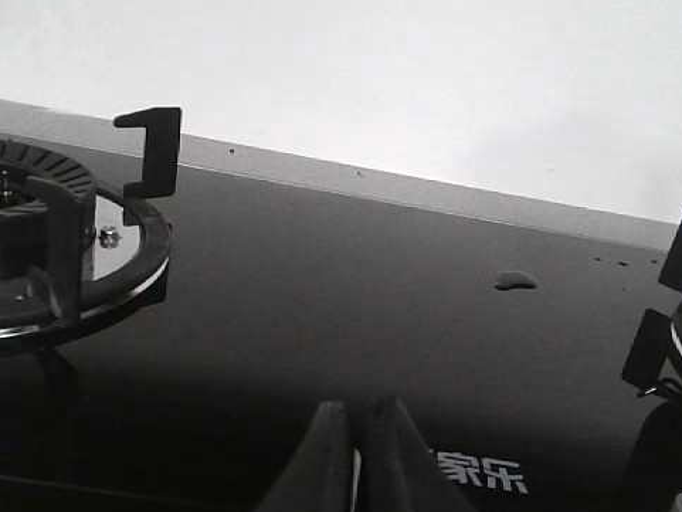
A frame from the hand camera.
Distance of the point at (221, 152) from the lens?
~543 millimetres.
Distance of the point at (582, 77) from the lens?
~542 millimetres.
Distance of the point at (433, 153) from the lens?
~570 millimetres.
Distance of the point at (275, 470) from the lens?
~227 millimetres.
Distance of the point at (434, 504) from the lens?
~71 millimetres.
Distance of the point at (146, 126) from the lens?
~368 millimetres.
